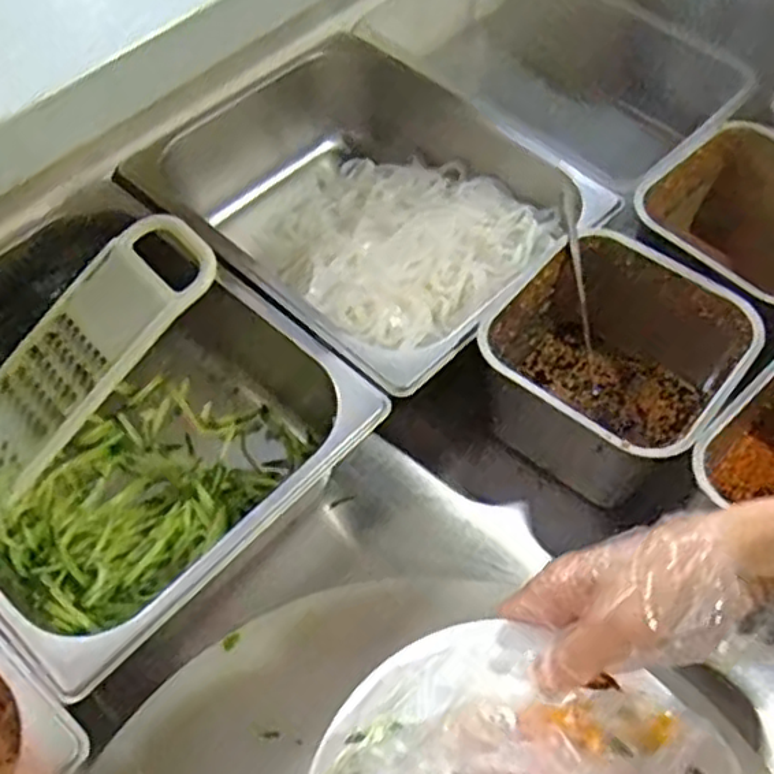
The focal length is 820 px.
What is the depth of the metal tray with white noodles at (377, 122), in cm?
69.2
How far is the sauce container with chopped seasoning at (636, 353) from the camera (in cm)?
59.4
